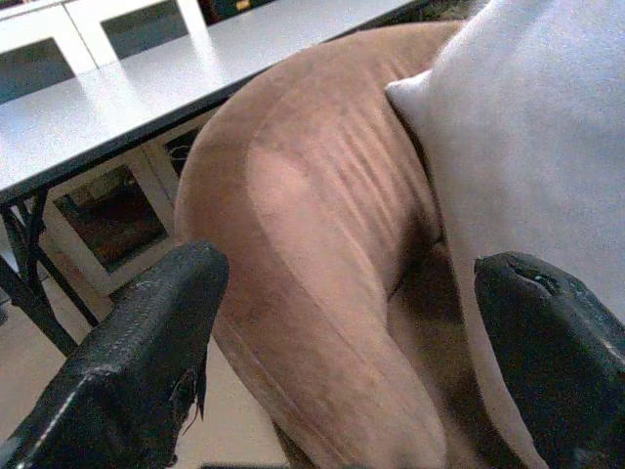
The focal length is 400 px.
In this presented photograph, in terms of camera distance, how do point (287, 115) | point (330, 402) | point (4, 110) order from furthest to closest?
point (4, 110), point (287, 115), point (330, 402)

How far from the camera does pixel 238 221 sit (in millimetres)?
400

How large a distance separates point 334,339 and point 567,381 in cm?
27.7

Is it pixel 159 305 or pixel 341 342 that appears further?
pixel 341 342

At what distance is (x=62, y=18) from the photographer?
3.250ft

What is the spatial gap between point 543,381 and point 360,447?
281 mm

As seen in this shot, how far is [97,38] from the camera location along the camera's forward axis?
1.05 metres

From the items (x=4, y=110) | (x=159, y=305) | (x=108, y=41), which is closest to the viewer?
(x=159, y=305)

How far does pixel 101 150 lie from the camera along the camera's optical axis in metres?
0.55

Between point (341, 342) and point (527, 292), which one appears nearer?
point (527, 292)

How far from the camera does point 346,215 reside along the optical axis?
0.51 meters

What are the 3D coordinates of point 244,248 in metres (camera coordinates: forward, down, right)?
(0.380, 0.013, -0.069)

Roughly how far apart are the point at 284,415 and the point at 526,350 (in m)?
0.29

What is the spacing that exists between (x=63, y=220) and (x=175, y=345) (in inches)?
49.21

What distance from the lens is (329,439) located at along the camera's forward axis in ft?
1.04

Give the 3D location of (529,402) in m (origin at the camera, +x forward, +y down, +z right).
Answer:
(0.079, 0.033, 0.042)

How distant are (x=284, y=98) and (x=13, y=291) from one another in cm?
48.6

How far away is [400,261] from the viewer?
61.9cm

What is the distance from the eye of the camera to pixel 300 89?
0.58m

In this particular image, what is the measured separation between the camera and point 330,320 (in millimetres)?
345

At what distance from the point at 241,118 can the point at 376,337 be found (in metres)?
0.33

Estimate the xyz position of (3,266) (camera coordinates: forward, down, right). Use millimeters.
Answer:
(556, 44, -442)
